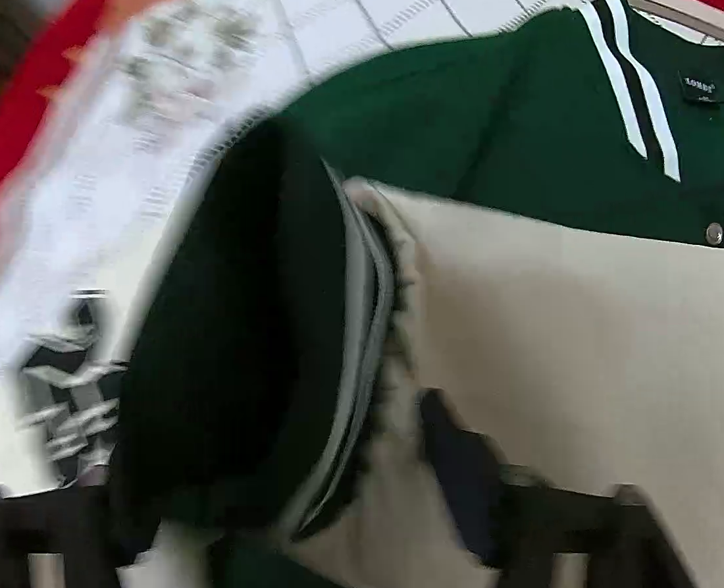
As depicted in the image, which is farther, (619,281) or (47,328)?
(47,328)

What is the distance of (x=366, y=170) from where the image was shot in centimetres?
17.2

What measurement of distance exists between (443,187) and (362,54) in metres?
0.111

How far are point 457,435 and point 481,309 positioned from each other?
0.067 m

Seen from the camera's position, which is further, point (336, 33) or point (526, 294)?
point (336, 33)

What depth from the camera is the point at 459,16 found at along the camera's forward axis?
202 millimetres

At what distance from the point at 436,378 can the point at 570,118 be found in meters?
0.135

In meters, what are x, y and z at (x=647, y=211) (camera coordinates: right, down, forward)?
(0.129, -0.035, 0.145)

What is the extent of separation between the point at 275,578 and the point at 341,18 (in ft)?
1.027

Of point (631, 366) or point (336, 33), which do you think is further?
point (336, 33)

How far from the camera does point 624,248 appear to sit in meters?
0.145

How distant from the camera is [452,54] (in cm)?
18.1

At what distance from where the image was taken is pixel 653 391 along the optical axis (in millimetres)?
129

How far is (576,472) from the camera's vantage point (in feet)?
0.417

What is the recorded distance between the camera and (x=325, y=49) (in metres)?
0.216

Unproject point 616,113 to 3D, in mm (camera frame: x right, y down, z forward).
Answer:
(129, -86, 156)

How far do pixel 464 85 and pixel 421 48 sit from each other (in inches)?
1.48

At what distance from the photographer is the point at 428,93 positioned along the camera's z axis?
17.8 centimetres

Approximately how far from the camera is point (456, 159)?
0.166 meters

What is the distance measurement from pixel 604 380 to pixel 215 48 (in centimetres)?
30.9

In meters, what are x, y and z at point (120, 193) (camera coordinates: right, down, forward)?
(-0.153, -0.064, 0.219)
